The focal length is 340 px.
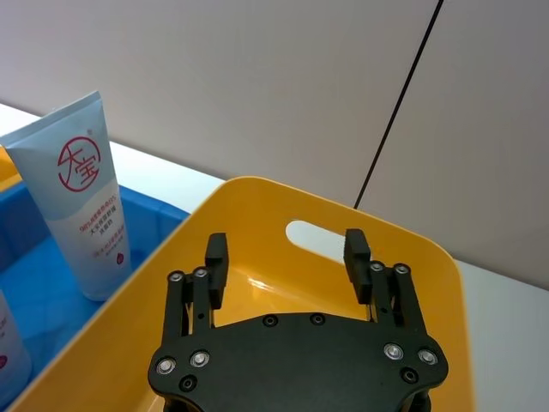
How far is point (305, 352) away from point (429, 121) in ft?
0.859

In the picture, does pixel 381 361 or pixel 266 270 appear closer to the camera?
pixel 381 361

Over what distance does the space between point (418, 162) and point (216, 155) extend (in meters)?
0.238

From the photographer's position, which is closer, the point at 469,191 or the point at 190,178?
the point at 469,191

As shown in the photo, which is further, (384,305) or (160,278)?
(160,278)

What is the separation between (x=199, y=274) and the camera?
153 millimetres

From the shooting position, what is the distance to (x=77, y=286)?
0.294 meters

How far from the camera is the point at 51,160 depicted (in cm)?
19.3

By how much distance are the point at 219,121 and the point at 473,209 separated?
0.947 ft

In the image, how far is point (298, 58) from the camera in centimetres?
31.7

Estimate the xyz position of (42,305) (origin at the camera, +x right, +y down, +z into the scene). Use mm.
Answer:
(-192, 84, 275)

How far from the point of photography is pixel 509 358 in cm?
30.3

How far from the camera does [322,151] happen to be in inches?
14.27

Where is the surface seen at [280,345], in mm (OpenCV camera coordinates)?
(2, 47, 111)

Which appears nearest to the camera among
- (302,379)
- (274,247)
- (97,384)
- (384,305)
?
(302,379)

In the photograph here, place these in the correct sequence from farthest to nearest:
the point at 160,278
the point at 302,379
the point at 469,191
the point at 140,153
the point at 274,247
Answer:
the point at 140,153, the point at 469,191, the point at 274,247, the point at 160,278, the point at 302,379

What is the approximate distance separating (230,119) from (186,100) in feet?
0.191

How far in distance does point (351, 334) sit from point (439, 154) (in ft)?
0.831

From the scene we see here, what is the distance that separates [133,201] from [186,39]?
181 mm

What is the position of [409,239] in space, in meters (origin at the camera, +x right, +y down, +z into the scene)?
(0.089, 0.024, 0.223)

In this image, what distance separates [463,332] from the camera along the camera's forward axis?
18.3 centimetres

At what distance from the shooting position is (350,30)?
0.936 ft

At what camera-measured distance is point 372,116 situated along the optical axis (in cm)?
32.0
